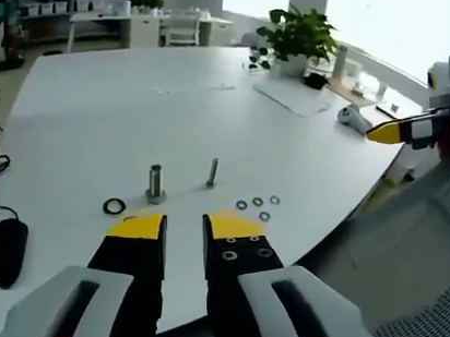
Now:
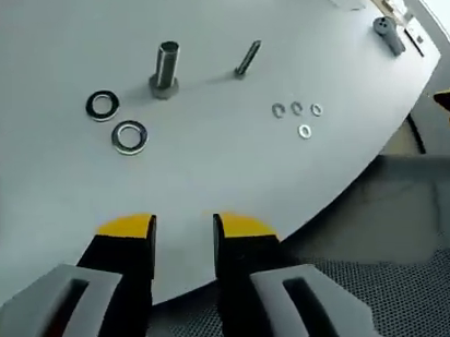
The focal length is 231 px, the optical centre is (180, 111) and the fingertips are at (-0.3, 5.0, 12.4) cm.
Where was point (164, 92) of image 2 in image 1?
[156, 199]
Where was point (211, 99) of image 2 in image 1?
[189, 202]
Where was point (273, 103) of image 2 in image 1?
[237, 200]
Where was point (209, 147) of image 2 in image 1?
[188, 232]
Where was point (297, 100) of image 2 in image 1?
[258, 195]
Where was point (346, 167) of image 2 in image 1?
[308, 236]
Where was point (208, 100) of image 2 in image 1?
[187, 203]
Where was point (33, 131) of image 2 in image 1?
[63, 218]
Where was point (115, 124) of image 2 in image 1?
[122, 218]
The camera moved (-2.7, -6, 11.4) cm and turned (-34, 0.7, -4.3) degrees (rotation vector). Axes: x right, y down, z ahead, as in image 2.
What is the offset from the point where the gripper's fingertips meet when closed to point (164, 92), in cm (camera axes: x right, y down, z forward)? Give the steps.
In image 1: (156, 199)
Lens distortion: too large to triangulate
Estimated depth: about 24.7 cm
Right of the camera = (x - centre x) * depth / focal length = (164 - 180) * 24.7 / 231 = -1.7 cm
Down from the camera = (y - centre y) * depth / focal length = (92 - 111) * 24.7 / 231 = -2.0 cm
Offset = (right, down, depth) - fingertips = (-1.7, -2.0, 24.7) - (-0.3, 5.0, 12.4) = (-1.4, -7.0, 12.3) cm
Is that point where the fingertips would close? no
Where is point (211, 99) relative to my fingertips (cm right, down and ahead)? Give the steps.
In image 1: (189, 202)
Lens distortion: too large to triangulate
Estimated depth: about 26.0 cm
Right of the camera = (x - centre x) * depth / focal length = (211 - 180) * 26.0 / 231 = 3.5 cm
Down from the camera = (y - centre y) * depth / focal length = (99 - 111) * 26.0 / 231 = -1.4 cm
Offset = (right, down, depth) - fingertips = (3.5, -1.4, 26.0) - (-0.3, 5.0, 12.4) = (3.8, -6.4, 13.6) cm
Is that point where the fingertips would close? no
